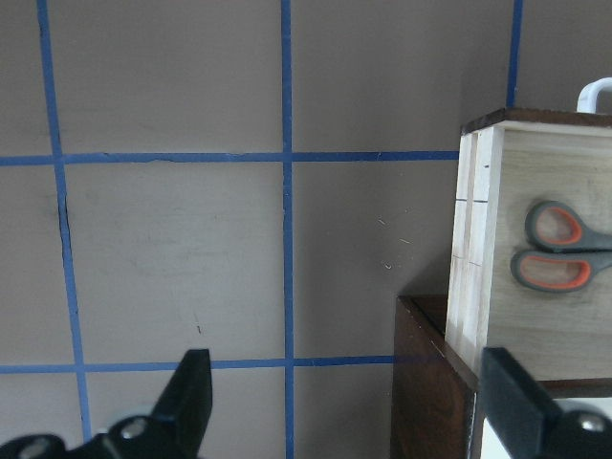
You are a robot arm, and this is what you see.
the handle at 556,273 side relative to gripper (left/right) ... right
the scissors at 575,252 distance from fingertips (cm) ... 31.7
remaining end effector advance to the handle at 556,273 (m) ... 0.225
